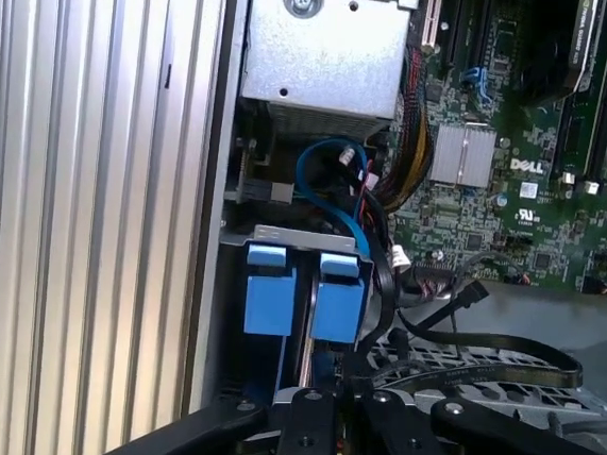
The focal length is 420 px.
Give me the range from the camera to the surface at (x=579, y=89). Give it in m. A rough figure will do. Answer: That's 0.30 m.
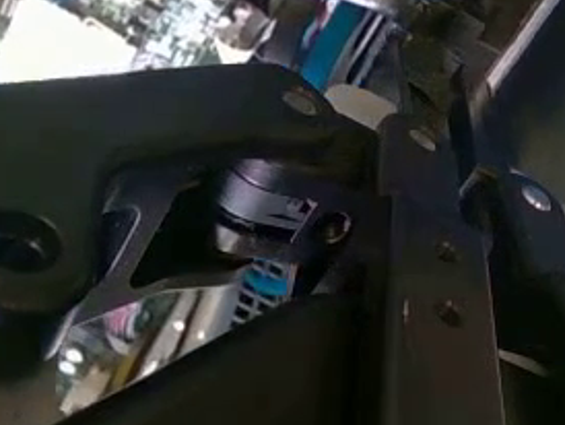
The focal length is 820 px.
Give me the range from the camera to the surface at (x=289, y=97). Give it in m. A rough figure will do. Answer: That's 0.11 m.
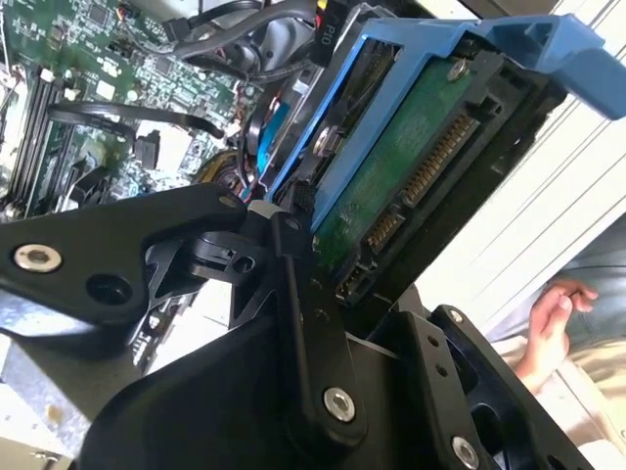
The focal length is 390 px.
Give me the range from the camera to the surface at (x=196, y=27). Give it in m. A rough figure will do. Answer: That's 0.30 m.
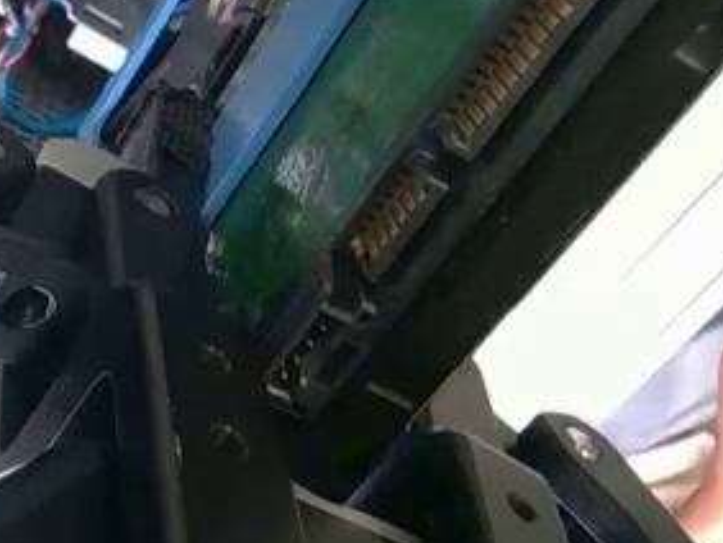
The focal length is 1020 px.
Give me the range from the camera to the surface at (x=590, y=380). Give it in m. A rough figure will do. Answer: That's 0.55 m.
